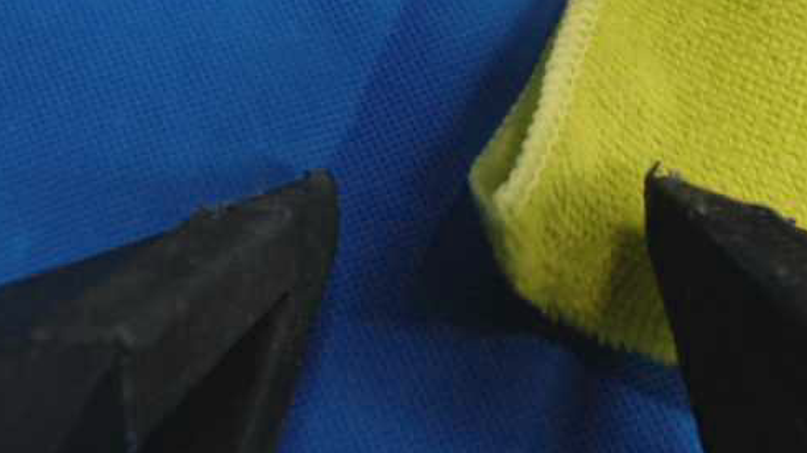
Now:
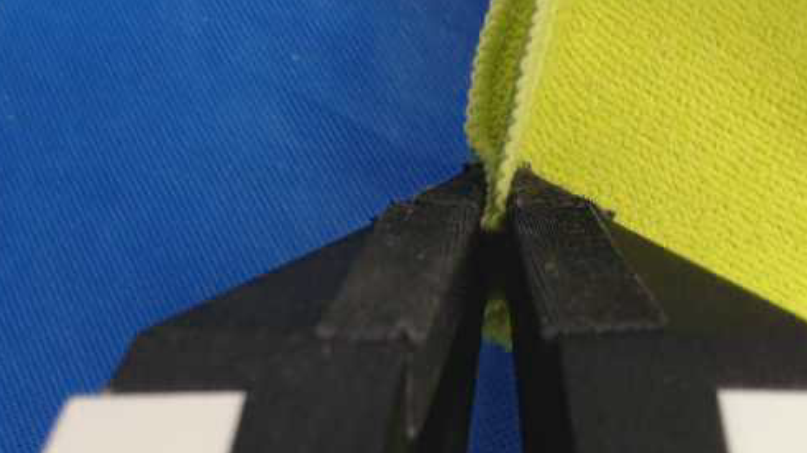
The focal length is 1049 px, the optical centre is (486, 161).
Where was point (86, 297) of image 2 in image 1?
out of view
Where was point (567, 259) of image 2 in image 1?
on the gripper
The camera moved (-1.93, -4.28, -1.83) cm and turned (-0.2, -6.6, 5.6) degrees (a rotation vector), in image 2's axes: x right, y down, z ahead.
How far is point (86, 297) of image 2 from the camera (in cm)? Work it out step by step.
In image 1: out of view, so can't triangulate
Depth ≈ 21.2 cm
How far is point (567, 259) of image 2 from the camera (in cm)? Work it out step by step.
In image 1: it moves with the camera, so can't triangulate
Depth ≈ 10.5 cm
